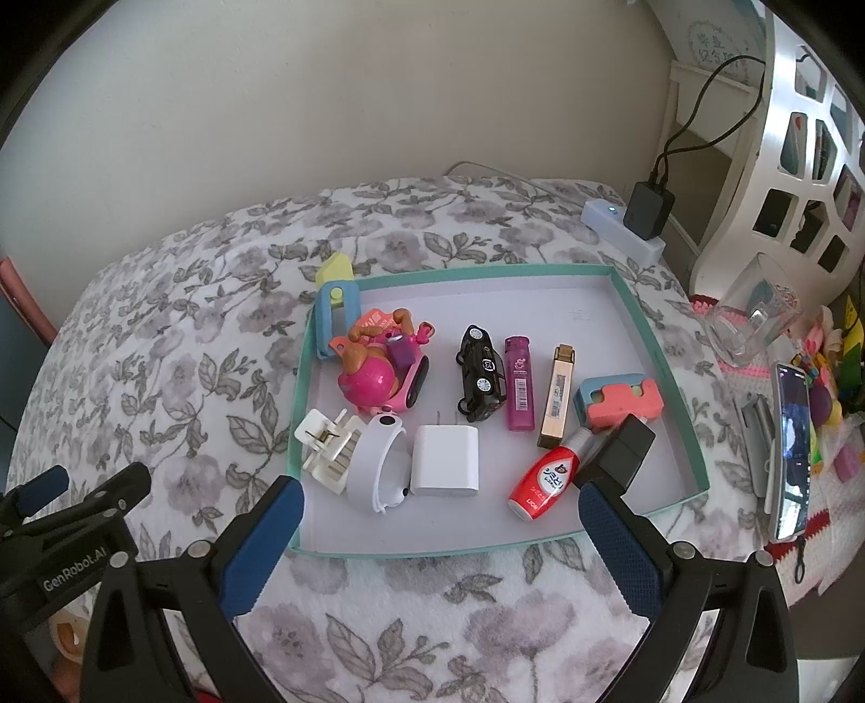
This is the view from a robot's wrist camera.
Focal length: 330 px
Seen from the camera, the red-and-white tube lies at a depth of 198 mm.
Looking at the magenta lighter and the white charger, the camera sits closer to the white charger.
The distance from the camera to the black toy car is 228 mm.
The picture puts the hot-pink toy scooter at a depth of 214 mm.
